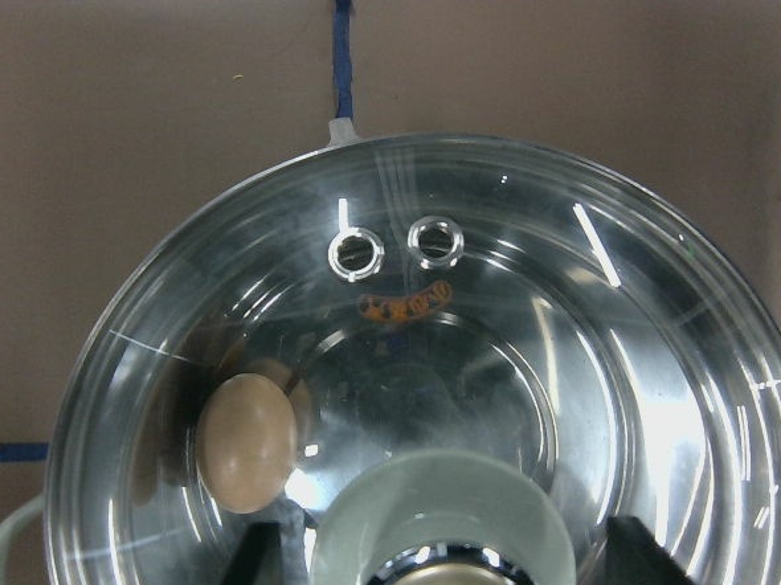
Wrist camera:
- How far does the lid at x=461, y=301 sit to either side of the jaws in inches?
- Right 0.7 inches.
- Exercise: find the lateral displacement from the fingertips to the tan egg at x=246, y=442. Use inches.
- Left 2.9 inches.
- Do the fingers need to come up or go down in the wrist cam's view to aim at the lid at x=461, y=301?
- Up.
- Along the gripper's pointing direction, how far is the fingertip plane from the tan egg at x=246, y=442 in inches?
- Around 3.6 inches.
- How far does the TCP still need to travel forward to reach the level of the lid at x=461, y=301 in inches?
- Around 4.5 inches.
